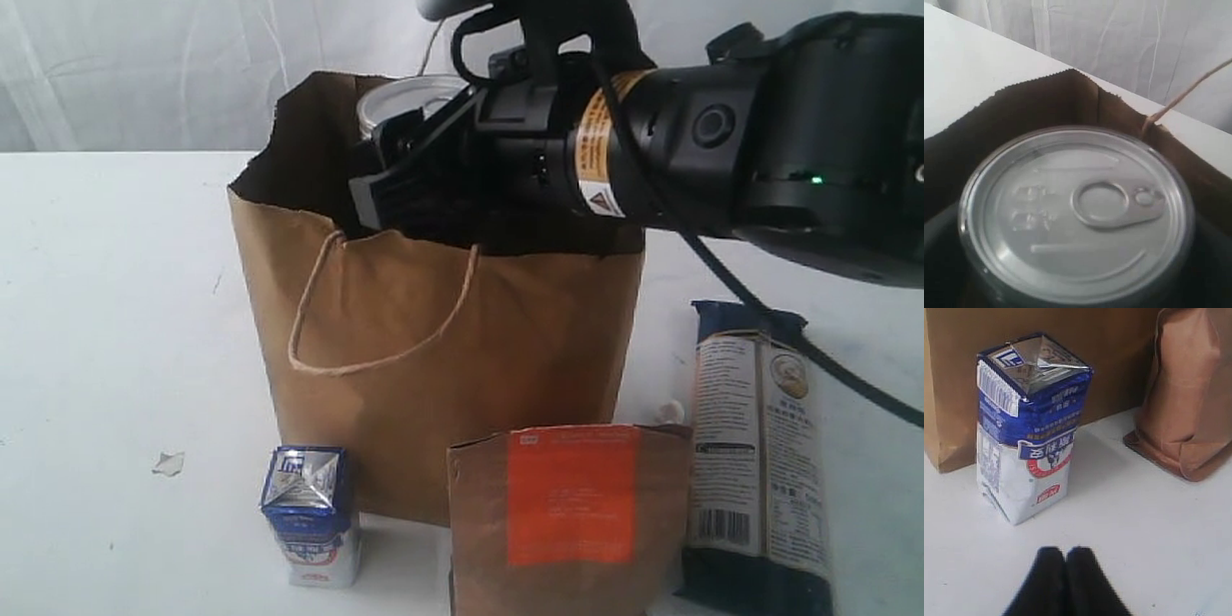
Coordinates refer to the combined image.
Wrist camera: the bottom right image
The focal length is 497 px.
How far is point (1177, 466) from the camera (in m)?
0.338
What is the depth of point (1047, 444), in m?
0.262
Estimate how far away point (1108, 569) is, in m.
0.283
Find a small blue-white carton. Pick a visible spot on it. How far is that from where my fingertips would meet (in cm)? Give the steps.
Where the fingertips would meet: pixel (1064, 583), depth ≈ 12.0 cm
Small blue-white carton: pixel (1031, 428), depth ≈ 24.6 cm
Forward = object depth - fingertip depth = 24.6 - 12.0 = 12.6 cm
Right of the fingertips ≈ -1.5 cm
Down from the fingertips ≈ -4.3 cm
Total distance = sqrt(forward^2 + right^2 + down^2) = sqrt(12.6^2 + (-1.5)^2 + (-4.3)^2) = 13.4 cm
